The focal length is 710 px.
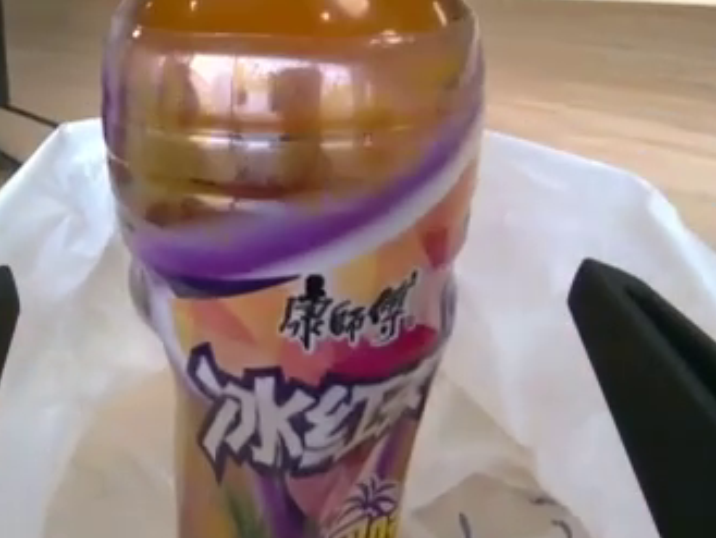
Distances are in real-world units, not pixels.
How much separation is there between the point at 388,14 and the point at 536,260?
123 mm

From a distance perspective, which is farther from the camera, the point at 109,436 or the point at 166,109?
the point at 109,436

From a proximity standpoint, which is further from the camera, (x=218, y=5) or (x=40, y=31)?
(x=40, y=31)

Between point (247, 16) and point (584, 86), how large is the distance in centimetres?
28.9

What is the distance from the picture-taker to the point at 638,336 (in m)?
0.11

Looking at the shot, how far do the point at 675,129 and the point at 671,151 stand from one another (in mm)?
11

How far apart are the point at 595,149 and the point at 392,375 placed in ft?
0.92

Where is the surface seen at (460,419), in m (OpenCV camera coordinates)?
(0.037, 0.057, 0.278)

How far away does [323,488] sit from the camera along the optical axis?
0.14 m

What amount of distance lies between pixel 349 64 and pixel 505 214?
0.12m

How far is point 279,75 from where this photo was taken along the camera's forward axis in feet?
0.32

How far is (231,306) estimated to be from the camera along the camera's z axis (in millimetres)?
112

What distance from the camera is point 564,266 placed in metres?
0.21

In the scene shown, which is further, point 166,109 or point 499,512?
point 499,512

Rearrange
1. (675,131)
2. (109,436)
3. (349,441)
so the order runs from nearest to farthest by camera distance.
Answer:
(349,441), (109,436), (675,131)

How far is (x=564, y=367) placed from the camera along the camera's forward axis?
0.734 ft

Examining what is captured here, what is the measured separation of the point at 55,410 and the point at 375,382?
0.441ft

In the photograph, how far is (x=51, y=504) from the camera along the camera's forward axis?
21.9 cm

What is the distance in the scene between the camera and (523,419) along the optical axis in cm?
24.0

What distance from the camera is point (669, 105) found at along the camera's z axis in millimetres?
355

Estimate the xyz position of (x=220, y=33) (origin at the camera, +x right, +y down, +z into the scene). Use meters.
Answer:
(-0.019, -0.032, 0.098)

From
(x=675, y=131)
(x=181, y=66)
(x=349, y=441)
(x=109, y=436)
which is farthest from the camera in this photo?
(x=675, y=131)

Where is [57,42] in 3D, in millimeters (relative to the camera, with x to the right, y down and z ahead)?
(-178, -135, 412)
